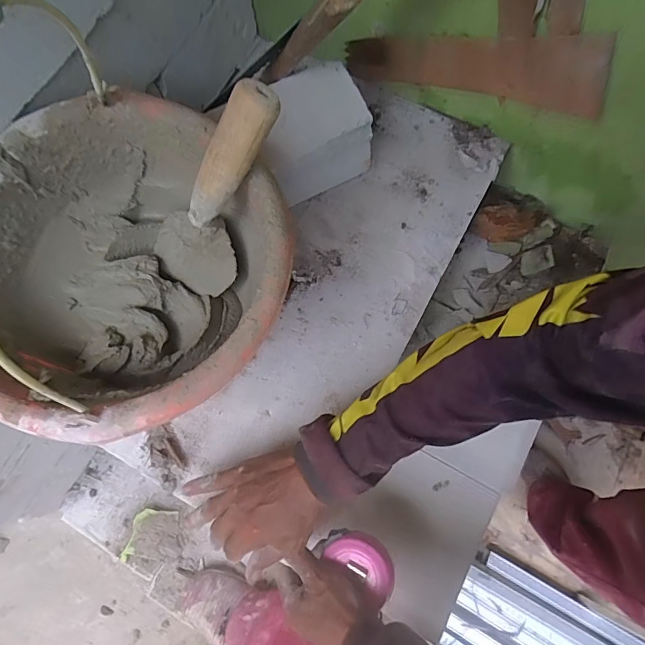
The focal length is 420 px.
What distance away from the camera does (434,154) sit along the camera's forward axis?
0.568 meters

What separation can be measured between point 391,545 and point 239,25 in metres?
0.722

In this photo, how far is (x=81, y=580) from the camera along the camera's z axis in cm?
123.5

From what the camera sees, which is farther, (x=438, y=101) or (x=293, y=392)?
(x=438, y=101)

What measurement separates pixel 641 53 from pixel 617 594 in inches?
29.93

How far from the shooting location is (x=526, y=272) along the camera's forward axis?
613 mm

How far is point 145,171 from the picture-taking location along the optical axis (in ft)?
1.369

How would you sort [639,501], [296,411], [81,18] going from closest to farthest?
1. [81,18]
2. [296,411]
3. [639,501]

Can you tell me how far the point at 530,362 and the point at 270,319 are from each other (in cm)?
19.5

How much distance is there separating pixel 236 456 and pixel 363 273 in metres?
0.266

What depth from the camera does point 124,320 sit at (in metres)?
0.416

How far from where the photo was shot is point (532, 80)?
1.550 feet

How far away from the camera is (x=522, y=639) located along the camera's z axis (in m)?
0.984

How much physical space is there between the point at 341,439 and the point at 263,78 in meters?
0.404

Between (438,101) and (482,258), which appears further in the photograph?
(482,258)

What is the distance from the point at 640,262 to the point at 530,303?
41.5cm

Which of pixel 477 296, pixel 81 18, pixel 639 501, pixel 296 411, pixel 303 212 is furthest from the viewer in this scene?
pixel 639 501

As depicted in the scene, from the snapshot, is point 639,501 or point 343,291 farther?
point 639,501

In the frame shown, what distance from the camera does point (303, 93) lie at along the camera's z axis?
471 millimetres

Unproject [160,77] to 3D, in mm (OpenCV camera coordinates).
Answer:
(-187, -283, 487)

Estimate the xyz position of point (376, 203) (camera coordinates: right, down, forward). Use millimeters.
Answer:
(71, -157, 553)

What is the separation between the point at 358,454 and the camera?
1.230 feet

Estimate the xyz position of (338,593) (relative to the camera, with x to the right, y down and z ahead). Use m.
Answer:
(0.015, 0.254, 0.395)
